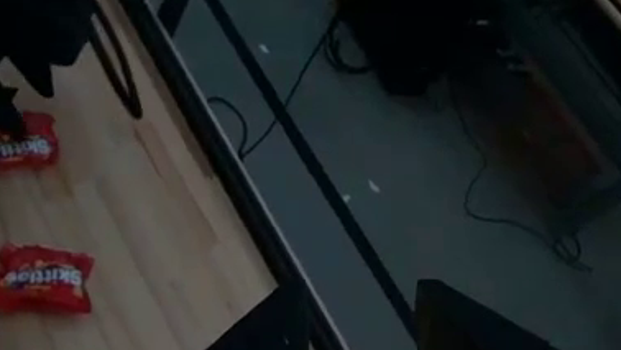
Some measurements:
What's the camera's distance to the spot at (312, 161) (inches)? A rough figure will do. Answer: 80
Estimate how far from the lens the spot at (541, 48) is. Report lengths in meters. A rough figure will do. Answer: 2.66
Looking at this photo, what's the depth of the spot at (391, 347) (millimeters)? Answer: 1726
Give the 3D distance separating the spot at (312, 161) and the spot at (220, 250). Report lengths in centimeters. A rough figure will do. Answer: 148
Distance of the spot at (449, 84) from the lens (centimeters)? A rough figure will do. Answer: 294
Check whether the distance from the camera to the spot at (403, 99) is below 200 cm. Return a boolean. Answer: False
